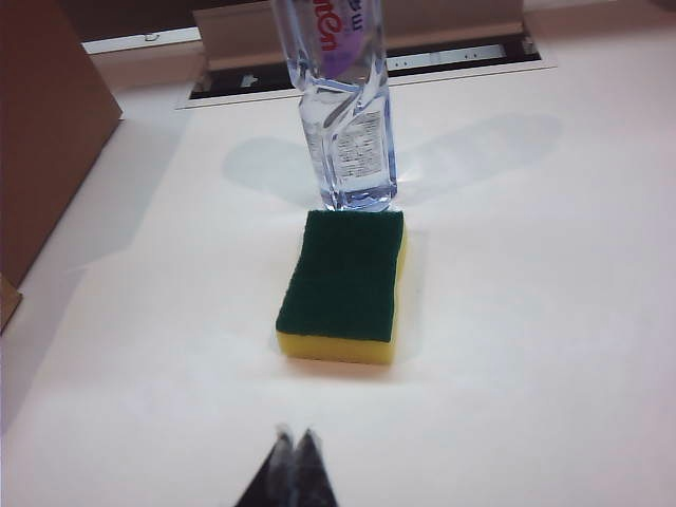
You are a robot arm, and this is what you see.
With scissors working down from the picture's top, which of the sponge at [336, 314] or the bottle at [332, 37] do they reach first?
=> the bottle
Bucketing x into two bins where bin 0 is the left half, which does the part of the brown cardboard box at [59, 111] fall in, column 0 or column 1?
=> column 0
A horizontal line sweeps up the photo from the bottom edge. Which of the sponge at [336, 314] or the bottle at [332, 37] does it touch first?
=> the sponge
